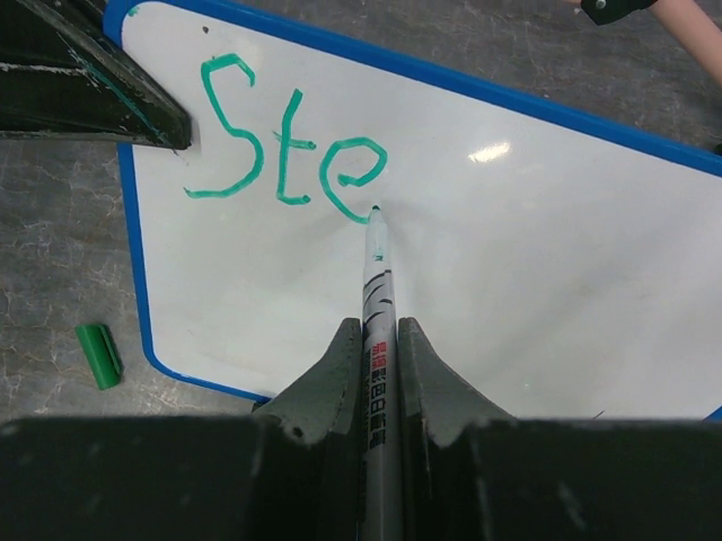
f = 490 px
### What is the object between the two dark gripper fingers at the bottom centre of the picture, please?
A white marker pen

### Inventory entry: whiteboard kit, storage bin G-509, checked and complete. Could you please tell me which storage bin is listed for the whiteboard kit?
The whiteboard kit is listed in storage bin G-509.

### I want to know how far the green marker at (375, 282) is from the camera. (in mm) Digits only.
152

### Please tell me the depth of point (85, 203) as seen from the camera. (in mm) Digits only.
322

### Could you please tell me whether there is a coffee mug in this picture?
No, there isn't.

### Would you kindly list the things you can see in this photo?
I can see a whiteboard with a blue border and green writing, a marker held in black gripper fingers, a small green cylinder that looks like a cap, a dark marbled surface, and parts of some equipment at the upper edges.

